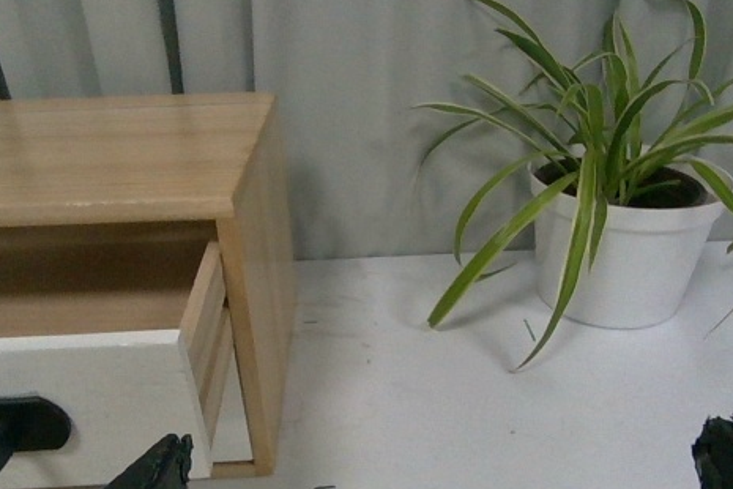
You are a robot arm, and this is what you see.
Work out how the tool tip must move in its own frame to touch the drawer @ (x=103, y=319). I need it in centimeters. 17.3 centimetres left, 13.5 centimetres down, 25.3 centimetres forward
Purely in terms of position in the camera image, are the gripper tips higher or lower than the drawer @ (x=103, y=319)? Lower
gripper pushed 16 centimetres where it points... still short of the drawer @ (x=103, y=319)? Yes
